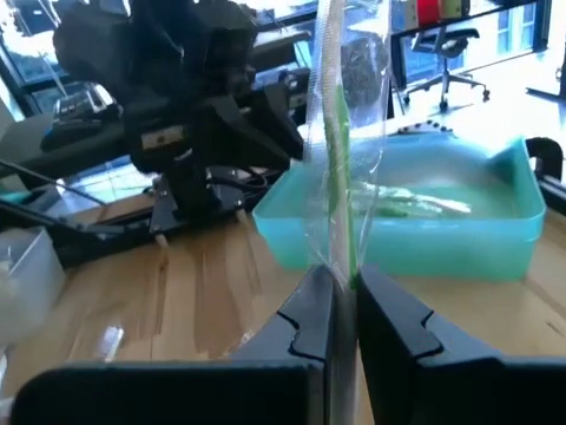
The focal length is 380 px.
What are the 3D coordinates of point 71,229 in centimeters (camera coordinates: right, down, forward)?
(-26.1, 2.1, 49.2)

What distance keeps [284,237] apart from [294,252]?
19 millimetres

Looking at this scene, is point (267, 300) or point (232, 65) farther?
point (267, 300)

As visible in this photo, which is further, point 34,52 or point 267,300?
point 34,52

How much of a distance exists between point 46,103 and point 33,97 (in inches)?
3.55

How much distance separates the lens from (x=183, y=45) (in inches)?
12.45

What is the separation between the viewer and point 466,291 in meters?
0.313

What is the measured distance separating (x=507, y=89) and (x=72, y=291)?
11.643 ft

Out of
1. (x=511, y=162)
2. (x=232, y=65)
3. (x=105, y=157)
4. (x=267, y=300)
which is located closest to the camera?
(x=232, y=65)

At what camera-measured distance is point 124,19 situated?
0.356 m

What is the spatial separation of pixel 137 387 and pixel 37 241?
484 millimetres

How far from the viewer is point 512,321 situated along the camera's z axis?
0.276m

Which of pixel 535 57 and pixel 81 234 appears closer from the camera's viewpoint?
pixel 81 234

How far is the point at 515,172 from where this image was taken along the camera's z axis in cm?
39.5

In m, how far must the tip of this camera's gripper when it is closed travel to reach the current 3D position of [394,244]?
0.232

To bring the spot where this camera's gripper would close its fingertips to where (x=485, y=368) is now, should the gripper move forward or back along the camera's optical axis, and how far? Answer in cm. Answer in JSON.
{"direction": "back", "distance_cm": 7.0}

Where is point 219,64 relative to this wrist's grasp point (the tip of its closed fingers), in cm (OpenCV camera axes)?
(-6.8, -13.6, 20.1)

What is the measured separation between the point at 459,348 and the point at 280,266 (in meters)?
0.350

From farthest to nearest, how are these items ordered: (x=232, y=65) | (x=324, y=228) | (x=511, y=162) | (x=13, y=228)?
1. (x=13, y=228)
2. (x=511, y=162)
3. (x=232, y=65)
4. (x=324, y=228)

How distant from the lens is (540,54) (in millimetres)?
3482

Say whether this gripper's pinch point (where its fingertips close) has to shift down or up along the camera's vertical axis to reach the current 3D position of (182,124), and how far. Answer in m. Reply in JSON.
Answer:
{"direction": "up", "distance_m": 0.087}

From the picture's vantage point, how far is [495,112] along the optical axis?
106.76 inches

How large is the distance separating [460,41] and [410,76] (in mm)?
564

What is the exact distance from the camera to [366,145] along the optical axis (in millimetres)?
105

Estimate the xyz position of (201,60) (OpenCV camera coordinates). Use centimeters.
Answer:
(-6.3, -11.9, 30.4)

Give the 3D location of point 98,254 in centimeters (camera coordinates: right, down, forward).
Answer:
(-23.7, 5.4, 51.1)

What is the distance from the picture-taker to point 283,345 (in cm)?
6.2
